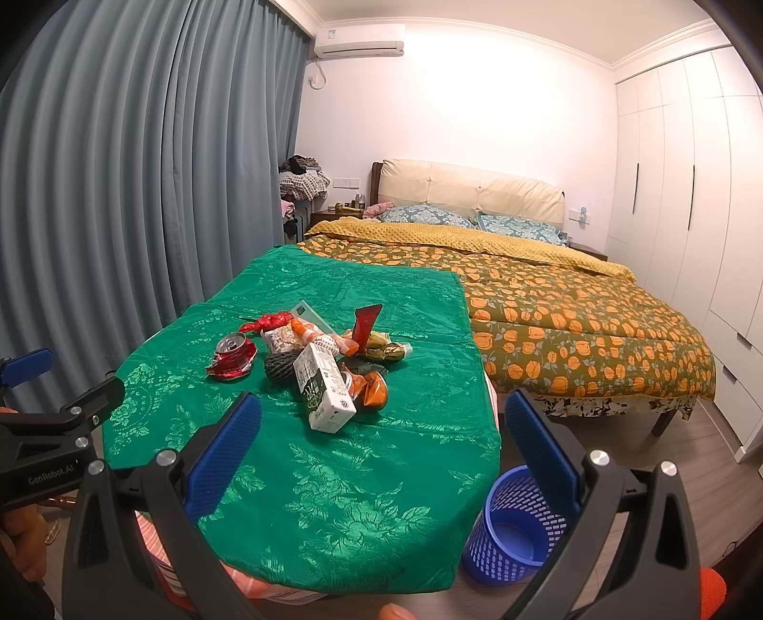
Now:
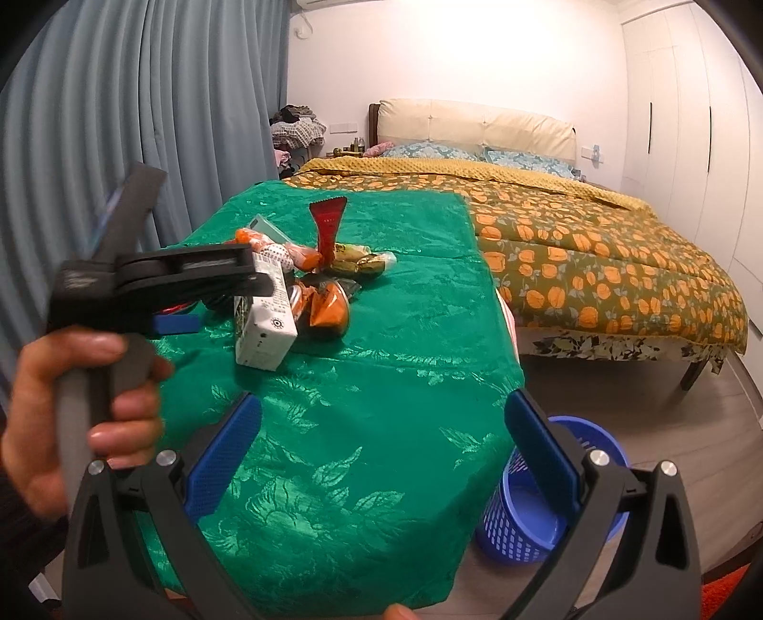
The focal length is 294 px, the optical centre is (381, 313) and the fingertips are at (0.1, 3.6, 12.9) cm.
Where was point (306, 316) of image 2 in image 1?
[361, 398]
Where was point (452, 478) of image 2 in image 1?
[457, 499]
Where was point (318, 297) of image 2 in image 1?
[368, 385]
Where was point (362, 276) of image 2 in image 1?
[387, 362]
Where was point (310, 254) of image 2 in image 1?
[351, 345]
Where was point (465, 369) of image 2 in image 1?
[463, 434]
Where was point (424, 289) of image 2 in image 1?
[432, 373]
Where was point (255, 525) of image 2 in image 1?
[342, 532]
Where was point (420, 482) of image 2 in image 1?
[438, 501]
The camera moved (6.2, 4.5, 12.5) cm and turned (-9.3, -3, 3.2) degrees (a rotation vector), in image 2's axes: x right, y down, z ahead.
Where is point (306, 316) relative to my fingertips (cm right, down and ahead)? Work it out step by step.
Match in image 1: (361, 398)
Lens distortion: small
Corrected for the turn = (361, 398) rotated by (9.3, 3, -3.2) degrees = (380, 349)
Disparity in x = 380 - 306 = 74 px
Pixels from centre = 380 - 381 = -1 px
Depth = (focal length · move right - pixels from centre · move ahead) / disparity = (294 · 6.2 - (-1) · 12.5) / 74 = (1822.8 - (-12.5)) / 74 = 1835.3 / 74 = 24.8 cm
Right of the camera = (x - centre x) · depth / focal length = (306 - 381) · 24.8 / 294 = -6.3 cm
Down from the camera = (y - centre y) · depth / focal length = (316 - 313) · 24.8 / 294 = 0.3 cm
Offset = (right, down, depth) - fingertips = (-6.3, 0.3, 24.8) - (0.1, 3.6, 12.9) = (-6.4, -3.3, 11.9) cm
Between the fingers? no
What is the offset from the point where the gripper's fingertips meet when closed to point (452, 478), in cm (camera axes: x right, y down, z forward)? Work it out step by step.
Match in image 1: (457, 499)
Lens distortion: too large to triangulate
Depth ≈ 16.4 cm
Right of the camera ≈ 4.6 cm
Down from the camera ≈ 10.6 cm
Offset = (right, down, depth) - fingertips = (4.6, 10.6, 16.4) - (0.1, 3.6, 12.9) = (4.5, 7.0, 3.5) cm
Between the fingers? no
